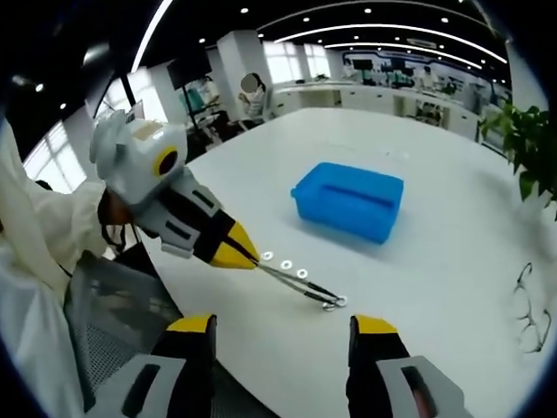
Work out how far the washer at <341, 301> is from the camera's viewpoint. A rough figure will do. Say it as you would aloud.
Twenty centimetres.
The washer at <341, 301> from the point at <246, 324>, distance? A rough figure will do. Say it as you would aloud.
Twelve centimetres.
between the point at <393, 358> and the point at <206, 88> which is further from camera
The point at <206, 88>.
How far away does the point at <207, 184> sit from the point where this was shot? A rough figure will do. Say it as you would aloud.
Fifty-one centimetres.
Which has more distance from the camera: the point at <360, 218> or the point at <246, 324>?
The point at <360, 218>.
